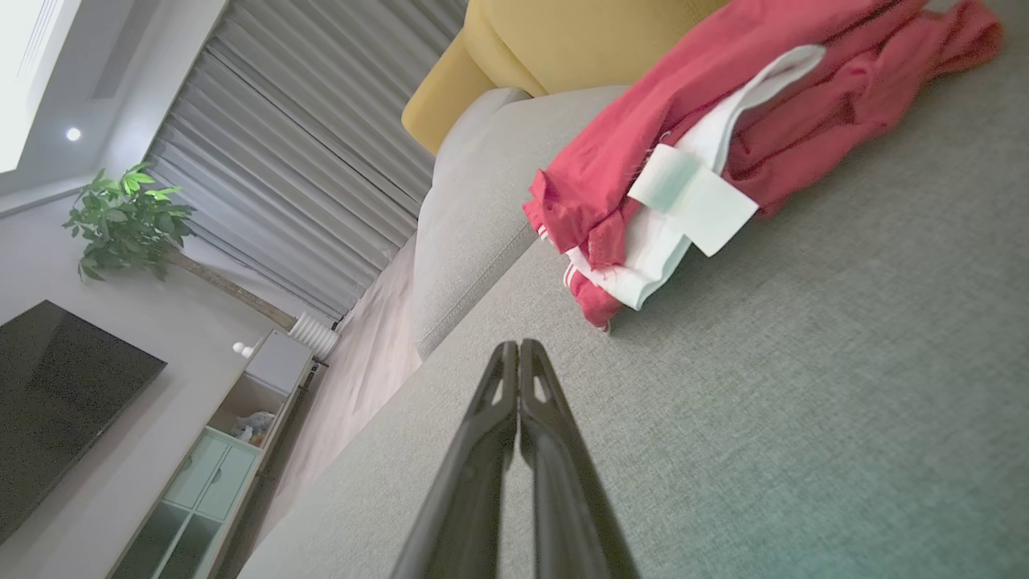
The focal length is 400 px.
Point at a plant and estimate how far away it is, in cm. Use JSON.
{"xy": [128, 217], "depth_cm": 249.6}
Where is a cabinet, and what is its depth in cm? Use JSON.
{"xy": [234, 450], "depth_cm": 209.7}
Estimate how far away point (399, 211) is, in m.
3.644
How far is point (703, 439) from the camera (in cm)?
14.9
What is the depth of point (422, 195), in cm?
359.5
